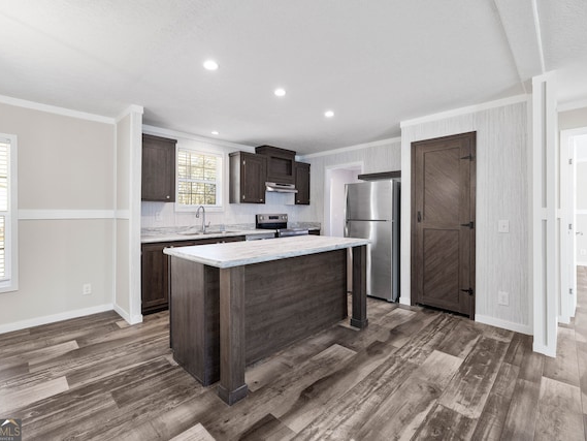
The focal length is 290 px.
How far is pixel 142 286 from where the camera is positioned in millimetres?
3472

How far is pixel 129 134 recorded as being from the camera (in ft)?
10.8

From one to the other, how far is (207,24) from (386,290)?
3686 mm

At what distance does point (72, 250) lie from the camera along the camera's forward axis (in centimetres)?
341

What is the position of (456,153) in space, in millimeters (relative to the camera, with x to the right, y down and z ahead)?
(1937, -799, 3510)

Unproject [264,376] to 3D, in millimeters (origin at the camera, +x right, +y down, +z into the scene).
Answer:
(-221, 1181, 2194)

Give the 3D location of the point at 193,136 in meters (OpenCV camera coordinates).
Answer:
(-1.58, -1.32, 4.54)

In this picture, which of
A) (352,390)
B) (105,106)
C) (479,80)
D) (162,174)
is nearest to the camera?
(352,390)

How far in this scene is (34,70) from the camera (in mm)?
2390

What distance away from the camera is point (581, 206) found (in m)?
6.61

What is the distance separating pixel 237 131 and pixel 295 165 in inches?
68.0

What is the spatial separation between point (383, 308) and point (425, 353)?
1.25m

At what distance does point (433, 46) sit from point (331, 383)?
101 inches

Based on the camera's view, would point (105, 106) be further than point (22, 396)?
Yes

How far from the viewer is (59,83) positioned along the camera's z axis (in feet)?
8.63

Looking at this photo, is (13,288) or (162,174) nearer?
(13,288)

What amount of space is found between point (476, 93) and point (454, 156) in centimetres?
74

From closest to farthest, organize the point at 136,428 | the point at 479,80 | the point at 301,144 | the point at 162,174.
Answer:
1. the point at 136,428
2. the point at 479,80
3. the point at 162,174
4. the point at 301,144

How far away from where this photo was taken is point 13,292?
3009 mm

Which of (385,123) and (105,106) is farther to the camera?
(385,123)

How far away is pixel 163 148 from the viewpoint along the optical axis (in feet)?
12.8

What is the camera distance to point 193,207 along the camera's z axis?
4598 mm

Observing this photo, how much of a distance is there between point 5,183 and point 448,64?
445 cm
